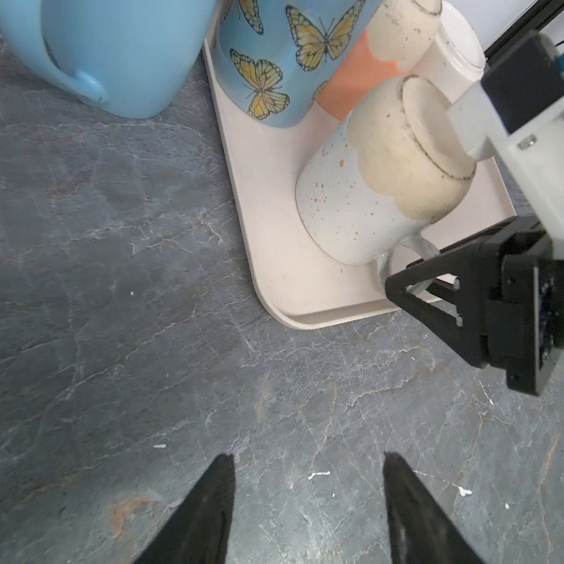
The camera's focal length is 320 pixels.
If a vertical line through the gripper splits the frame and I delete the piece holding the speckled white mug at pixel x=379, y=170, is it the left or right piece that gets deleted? Right
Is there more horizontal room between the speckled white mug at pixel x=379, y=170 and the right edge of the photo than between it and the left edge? No
